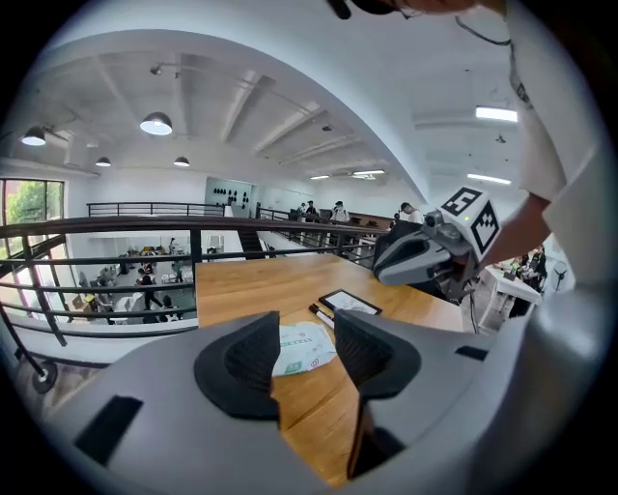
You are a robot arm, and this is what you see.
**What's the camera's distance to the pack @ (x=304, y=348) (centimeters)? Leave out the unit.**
27.9

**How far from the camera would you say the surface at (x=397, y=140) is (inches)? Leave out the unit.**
73.1

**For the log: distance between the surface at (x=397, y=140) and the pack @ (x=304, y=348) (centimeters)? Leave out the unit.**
288.1

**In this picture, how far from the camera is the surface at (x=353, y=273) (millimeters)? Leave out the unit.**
881

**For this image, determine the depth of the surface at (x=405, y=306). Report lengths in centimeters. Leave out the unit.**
54.7

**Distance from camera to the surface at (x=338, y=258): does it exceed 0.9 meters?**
yes

